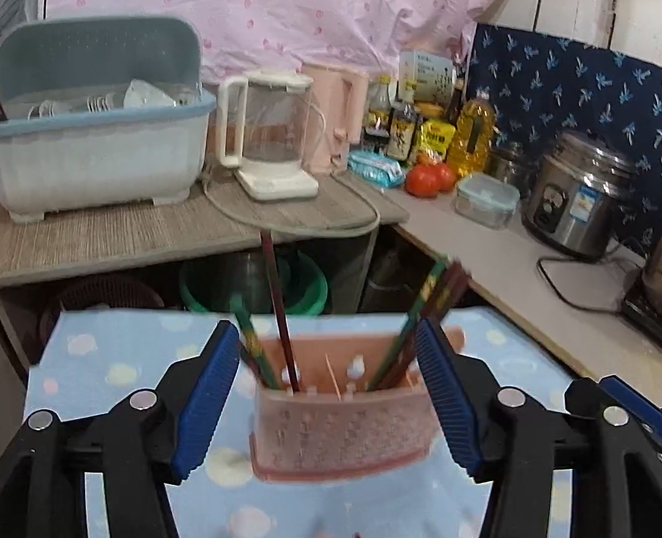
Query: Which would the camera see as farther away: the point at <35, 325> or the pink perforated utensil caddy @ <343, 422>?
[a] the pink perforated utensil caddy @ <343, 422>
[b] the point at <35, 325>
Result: b
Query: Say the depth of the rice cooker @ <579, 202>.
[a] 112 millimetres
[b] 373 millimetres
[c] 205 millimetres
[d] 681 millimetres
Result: d
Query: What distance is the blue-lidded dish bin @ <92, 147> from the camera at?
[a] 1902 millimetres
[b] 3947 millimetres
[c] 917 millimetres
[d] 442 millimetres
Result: d
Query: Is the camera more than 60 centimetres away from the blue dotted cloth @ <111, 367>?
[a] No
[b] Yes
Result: a
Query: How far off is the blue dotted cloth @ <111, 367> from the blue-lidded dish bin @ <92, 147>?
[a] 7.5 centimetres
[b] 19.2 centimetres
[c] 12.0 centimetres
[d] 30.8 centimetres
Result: d
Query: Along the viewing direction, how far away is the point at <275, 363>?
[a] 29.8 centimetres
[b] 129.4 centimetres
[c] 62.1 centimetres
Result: a
